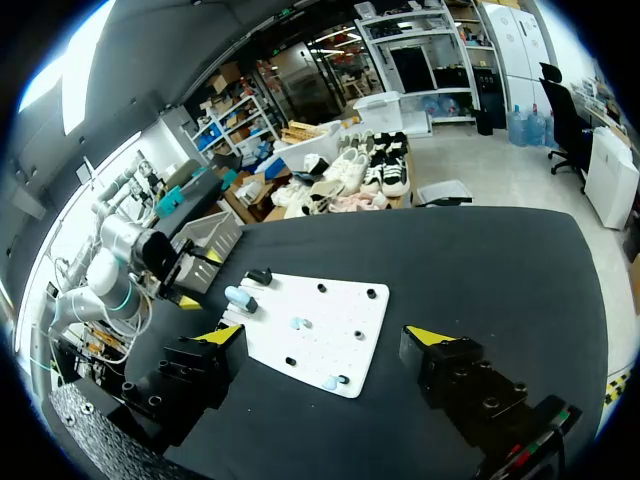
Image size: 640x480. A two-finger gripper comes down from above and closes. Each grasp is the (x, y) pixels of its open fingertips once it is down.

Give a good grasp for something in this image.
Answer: [[239, 313], [250, 290]]

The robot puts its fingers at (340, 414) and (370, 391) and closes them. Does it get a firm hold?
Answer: No

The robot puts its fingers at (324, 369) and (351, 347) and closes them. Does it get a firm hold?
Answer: No

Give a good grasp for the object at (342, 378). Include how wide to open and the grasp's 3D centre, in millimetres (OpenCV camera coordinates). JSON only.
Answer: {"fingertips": [[325, 374], [352, 391]], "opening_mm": 40, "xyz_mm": [16, 154, 211]}

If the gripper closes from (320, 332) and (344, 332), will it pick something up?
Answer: No

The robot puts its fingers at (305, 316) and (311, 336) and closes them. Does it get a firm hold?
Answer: Yes

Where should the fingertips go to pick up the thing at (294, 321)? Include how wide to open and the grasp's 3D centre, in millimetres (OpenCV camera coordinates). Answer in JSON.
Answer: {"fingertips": [[289, 336], [319, 316]], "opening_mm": 53, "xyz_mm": [-29, 106, 283]}

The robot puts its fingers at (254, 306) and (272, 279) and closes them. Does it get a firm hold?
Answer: No

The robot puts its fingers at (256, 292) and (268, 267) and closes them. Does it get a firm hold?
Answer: Yes

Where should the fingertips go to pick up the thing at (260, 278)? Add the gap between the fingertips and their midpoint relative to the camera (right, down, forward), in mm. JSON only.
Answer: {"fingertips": [[254, 292], [269, 266]], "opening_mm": 61, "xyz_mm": [-120, 55, 390]}

